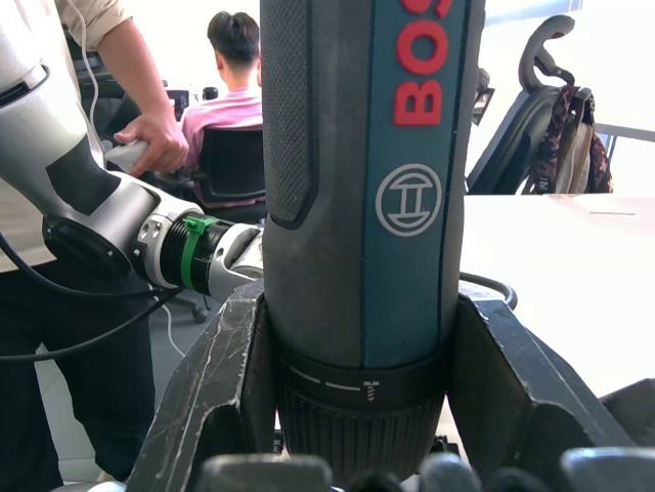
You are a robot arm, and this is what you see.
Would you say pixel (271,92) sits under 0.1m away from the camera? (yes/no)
yes
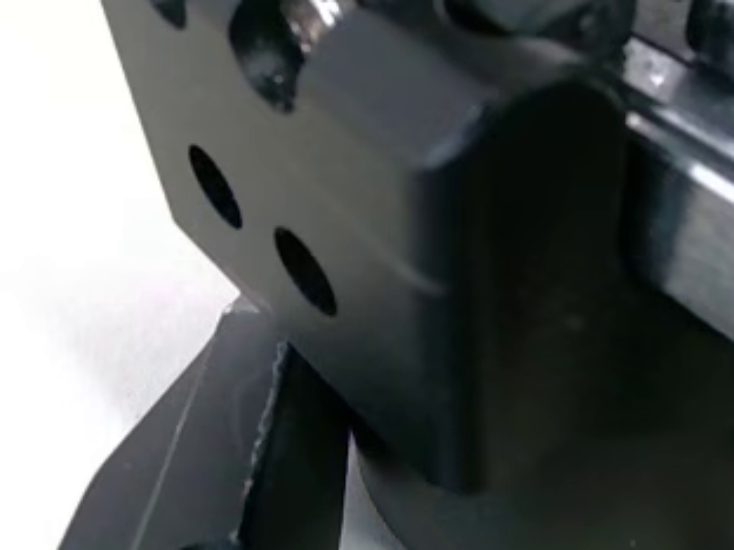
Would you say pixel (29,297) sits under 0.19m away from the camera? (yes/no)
yes
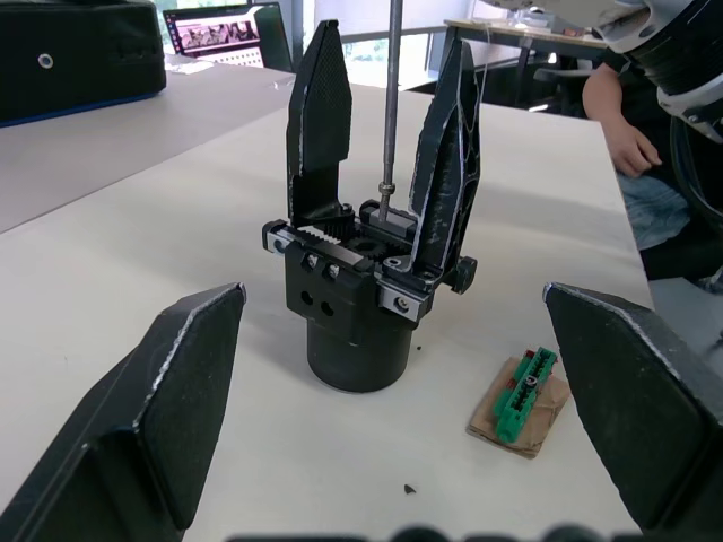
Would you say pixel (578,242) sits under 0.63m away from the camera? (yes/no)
yes
